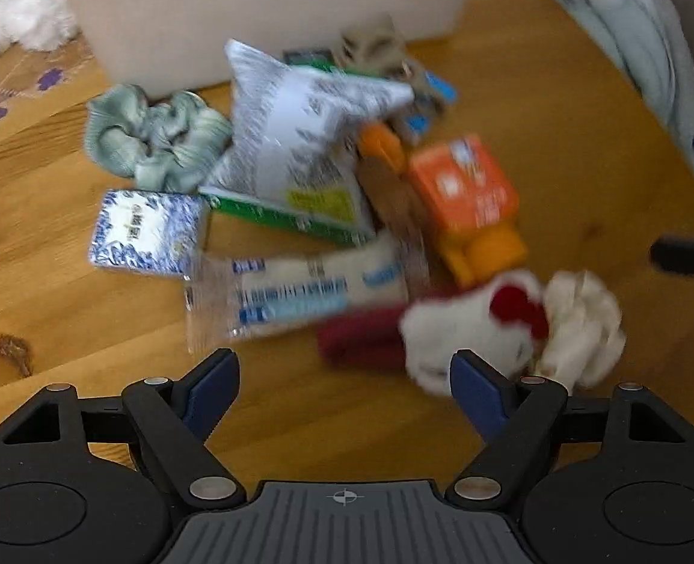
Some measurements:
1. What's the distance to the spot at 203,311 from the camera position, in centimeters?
22.3 cm.
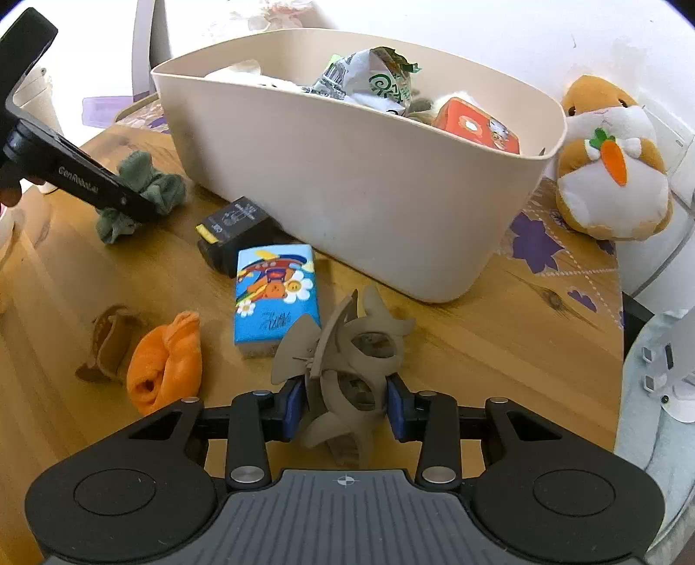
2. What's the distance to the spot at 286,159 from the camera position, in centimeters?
15.9 cm.
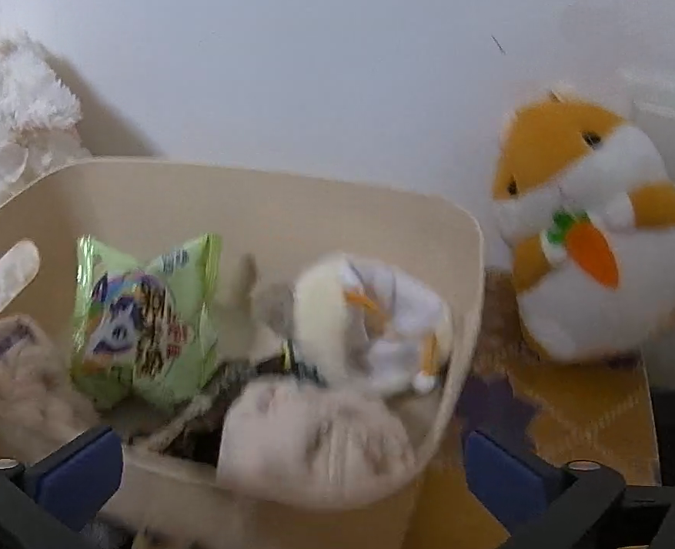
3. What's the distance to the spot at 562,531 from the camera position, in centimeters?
7.0 cm.
